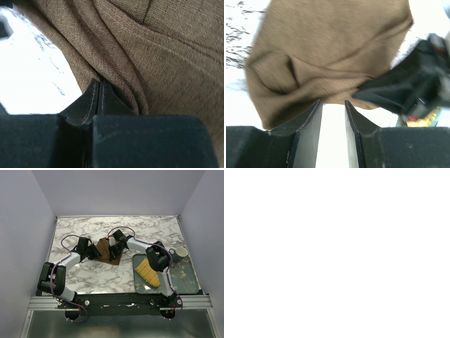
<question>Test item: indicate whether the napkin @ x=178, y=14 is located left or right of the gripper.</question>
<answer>right</answer>
